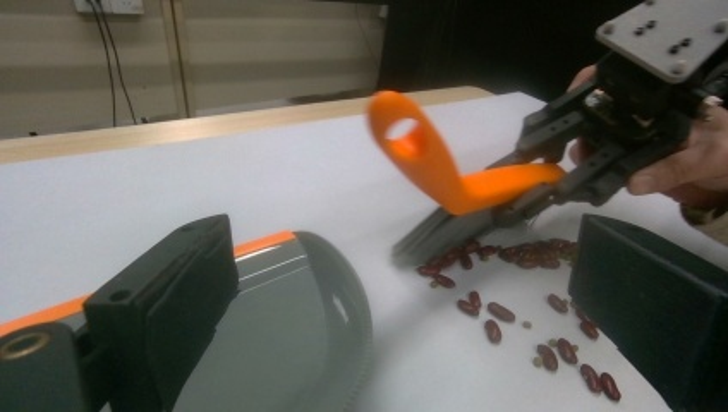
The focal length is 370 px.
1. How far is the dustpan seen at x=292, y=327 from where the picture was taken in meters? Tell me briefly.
Around 0.211 metres.
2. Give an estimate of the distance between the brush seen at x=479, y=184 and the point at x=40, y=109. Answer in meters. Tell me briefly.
Roughly 1.390 metres in a straight line.
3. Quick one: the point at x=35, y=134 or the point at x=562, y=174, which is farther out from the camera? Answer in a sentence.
It's the point at x=35, y=134.
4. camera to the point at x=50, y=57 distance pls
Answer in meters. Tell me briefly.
Roughly 1.062 metres from the viewpoint.
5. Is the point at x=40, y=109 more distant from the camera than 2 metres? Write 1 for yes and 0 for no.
0
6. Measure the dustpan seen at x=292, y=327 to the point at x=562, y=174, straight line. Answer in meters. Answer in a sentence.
I get 0.206 metres.
